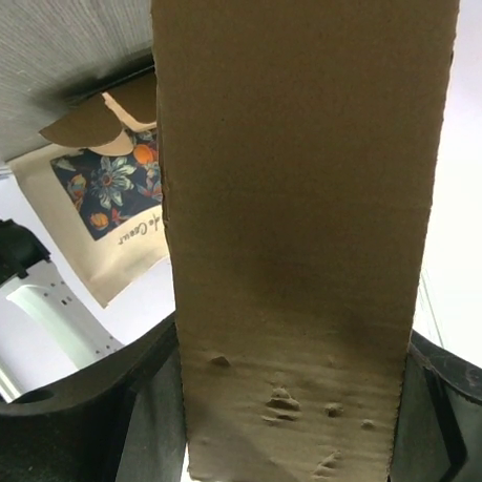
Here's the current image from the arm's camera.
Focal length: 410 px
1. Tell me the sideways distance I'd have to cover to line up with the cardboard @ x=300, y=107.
Right 0.004 m.
